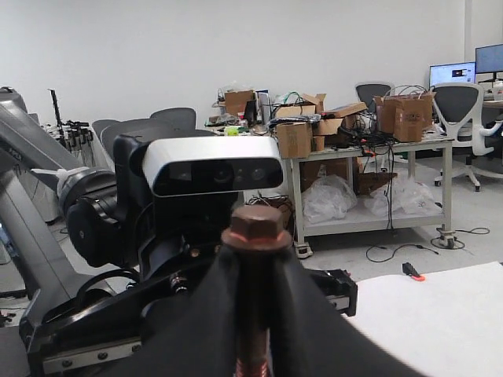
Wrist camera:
**After releasing the copper hex-head bolt at pixel (255, 231), which way in the camera image should the wrist move to get to the monitor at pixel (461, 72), left or right?**
right

**Suppose the copper hex-head bolt at pixel (255, 231) gets towed away from the monitor. Which side of the copper hex-head bolt at pixel (255, 231) is at the front, right or left?**
left

**If pixel size alone were used to judge real size, would that method overestimate or underestimate the copper hex-head bolt at pixel (255, 231) relative to the monitor?**
overestimate

**Assuming they are the same real size, which would fill more of this camera's frame, the copper hex-head bolt at pixel (255, 231) or the monitor?**
the copper hex-head bolt

